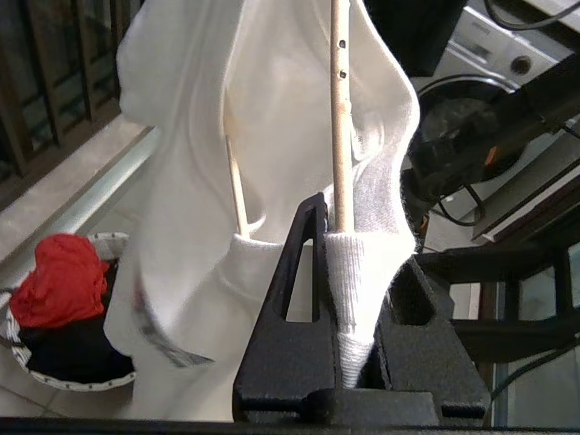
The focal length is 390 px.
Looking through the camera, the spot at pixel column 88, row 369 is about 32.0in away.
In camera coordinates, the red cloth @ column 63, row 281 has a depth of 33.0in.
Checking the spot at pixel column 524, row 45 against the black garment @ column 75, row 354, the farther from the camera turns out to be the spot at pixel column 524, row 45.
